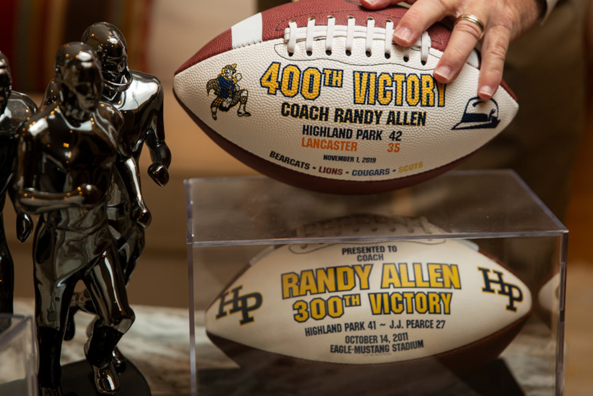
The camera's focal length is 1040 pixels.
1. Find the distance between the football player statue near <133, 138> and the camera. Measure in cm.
Roughly 82.4 cm
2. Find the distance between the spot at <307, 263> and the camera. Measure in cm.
Roughly 86.0 cm
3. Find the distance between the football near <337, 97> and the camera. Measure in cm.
Roughly 83.4 cm
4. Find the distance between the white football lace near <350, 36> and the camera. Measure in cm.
Roughly 84.6 cm
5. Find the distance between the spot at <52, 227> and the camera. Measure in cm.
Roughly 76.4 cm
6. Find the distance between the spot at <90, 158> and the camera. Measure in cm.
Roughly 74.6 cm
